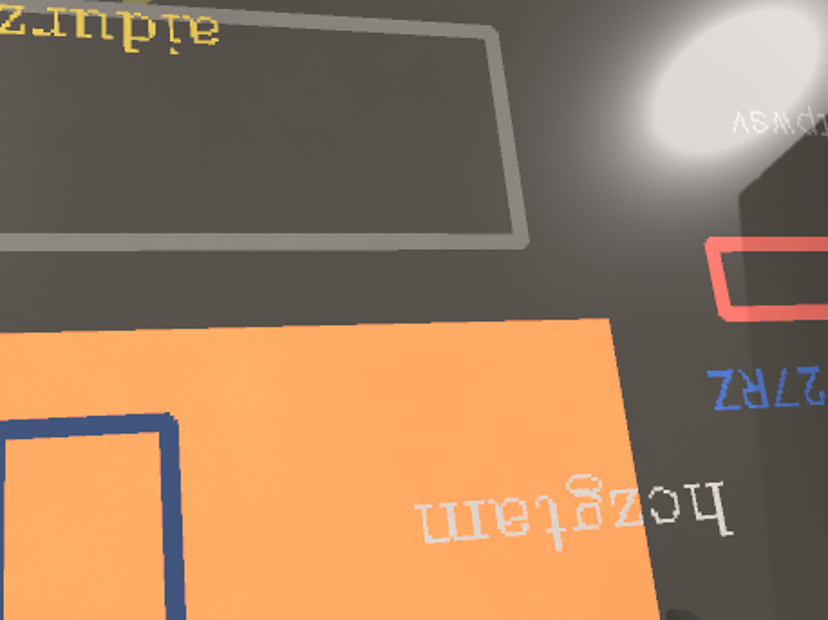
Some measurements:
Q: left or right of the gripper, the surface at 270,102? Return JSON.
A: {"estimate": "left"}
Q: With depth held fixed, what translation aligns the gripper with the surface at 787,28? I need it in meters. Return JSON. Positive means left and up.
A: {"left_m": -0.113, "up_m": 0.088}
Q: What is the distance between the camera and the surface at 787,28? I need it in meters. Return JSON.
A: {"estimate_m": 0.217}
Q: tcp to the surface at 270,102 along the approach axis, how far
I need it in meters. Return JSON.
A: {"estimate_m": 0.087}
